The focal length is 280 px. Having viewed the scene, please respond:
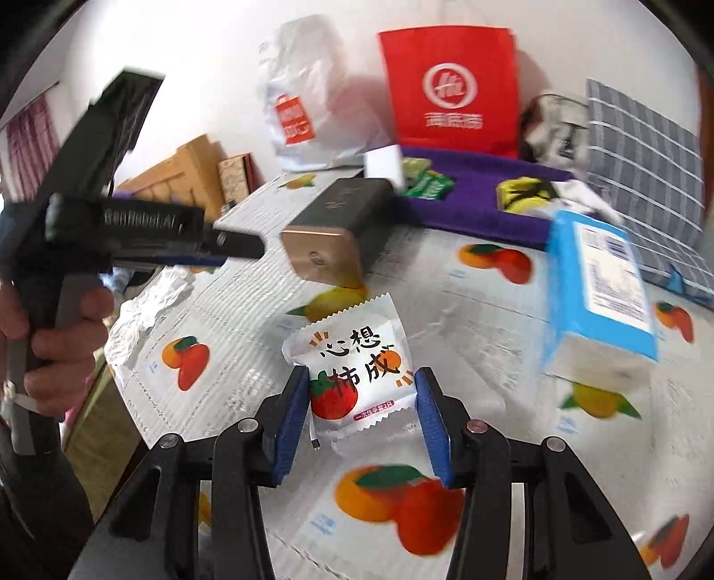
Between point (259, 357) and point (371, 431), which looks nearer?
point (371, 431)

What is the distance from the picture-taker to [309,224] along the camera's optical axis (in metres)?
0.245

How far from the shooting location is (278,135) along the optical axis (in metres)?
0.472

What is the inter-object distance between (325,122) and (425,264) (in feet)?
1.090

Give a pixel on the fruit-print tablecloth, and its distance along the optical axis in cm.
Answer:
(469,285), 24.5 cm

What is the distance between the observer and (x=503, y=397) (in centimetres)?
16.8

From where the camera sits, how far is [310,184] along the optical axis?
472mm

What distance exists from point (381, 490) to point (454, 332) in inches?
5.25

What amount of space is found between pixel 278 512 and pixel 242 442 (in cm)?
12.3

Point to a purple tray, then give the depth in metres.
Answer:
[473, 195], 0.350 metres

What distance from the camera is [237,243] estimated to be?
15.1 centimetres

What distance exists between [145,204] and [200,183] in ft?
3.143

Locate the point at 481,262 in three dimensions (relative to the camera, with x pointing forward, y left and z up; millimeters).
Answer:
(263, -122, 43)

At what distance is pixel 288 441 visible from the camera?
0.078m

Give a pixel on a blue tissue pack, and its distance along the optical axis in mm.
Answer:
(598,285), 145 mm

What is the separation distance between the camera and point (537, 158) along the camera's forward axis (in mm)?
374

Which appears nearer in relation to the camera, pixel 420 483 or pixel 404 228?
pixel 420 483

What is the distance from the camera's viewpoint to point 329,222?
9.42 inches

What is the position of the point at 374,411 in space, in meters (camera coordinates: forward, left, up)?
(0.115, -0.005, -0.047)

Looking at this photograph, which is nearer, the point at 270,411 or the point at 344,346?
the point at 270,411
